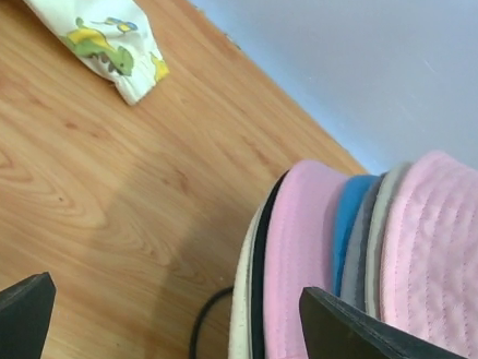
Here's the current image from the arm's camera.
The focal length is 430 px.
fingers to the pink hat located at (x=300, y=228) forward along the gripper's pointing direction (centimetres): 8.2
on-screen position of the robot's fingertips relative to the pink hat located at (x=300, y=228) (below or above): below
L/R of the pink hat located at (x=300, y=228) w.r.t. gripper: right
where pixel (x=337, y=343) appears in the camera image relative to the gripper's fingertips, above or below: below
